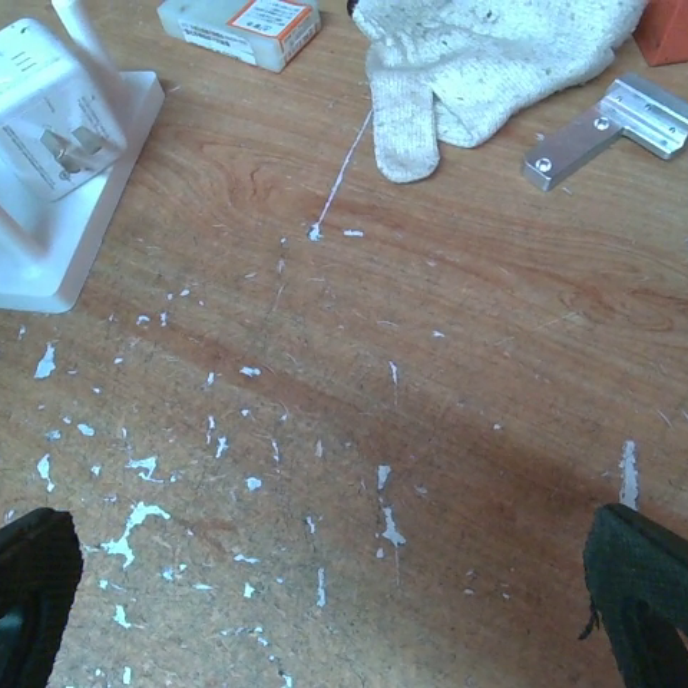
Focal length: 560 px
How big a vertical shift, in the tool frame, aims the gripper at the white glove at (453,65)? Use a full sentence. Answer: The gripper's vertical error to the white glove at (453,65), expressed in its own frame, is 2.8 inches up.
How far in front of the end effector tip, along its axis, is the metal bracket at (638,111)? Use a full sentence. Answer: Depth-wise, along the approach, the metal bracket at (638,111) lies in front of the fingers by 8.7 inches.
Moving forward 20 inches along where it's aimed, does the hand stay short of the white glove at (453,65)? Answer: nope
